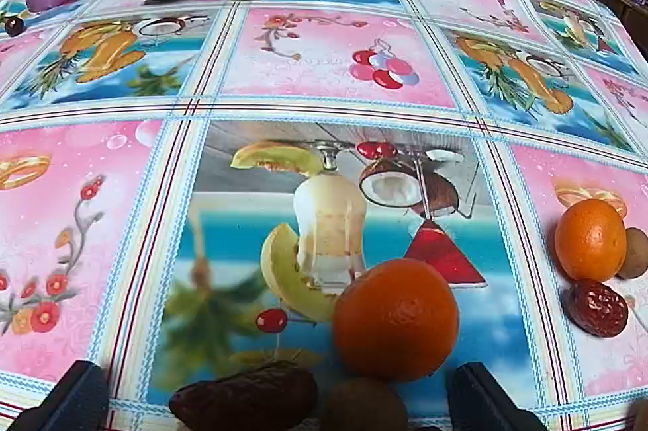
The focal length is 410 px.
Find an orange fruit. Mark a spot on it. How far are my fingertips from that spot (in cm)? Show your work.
Where the fingertips would meet: at (276, 358), depth: about 13.1 cm
Orange fruit: at (397, 316), depth: about 9.2 cm
Forward = object depth - fingertip depth = 9.2 - 13.1 = -3.9 cm
Right of the fingertips: about 2.8 cm
Down from the fingertips: about -2.0 cm
Distance = sqrt(forward^2 + right^2 + down^2) = sqrt((-3.9)^2 + 2.8^2 + (-2.0)^2) = 5.2 cm
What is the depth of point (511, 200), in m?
0.155
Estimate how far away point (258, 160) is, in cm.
16.4
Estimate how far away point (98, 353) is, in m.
0.116
